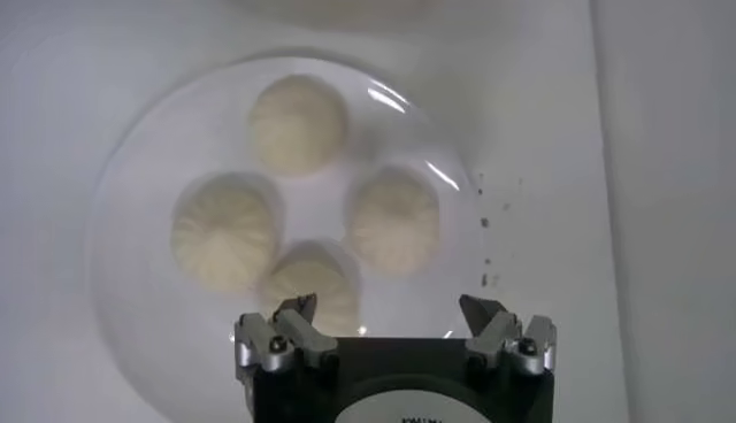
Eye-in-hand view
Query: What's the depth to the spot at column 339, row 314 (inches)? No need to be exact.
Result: The spot at column 339, row 314 sits 13 in from the camera.
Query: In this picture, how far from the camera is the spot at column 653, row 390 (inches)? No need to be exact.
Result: The spot at column 653, row 390 has a depth from the camera of 15 in.
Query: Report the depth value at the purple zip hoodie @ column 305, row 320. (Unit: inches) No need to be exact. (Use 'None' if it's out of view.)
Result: None
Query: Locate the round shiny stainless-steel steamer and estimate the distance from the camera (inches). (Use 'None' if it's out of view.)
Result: None
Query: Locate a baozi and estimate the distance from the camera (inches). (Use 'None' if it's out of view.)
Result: column 393, row 222, 13 in
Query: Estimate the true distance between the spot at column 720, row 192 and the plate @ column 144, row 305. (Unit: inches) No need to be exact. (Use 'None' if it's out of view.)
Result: The real-world distance between the spot at column 720, row 192 and the plate @ column 144, row 305 is approximately 19 in.
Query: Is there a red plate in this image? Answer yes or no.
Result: No.
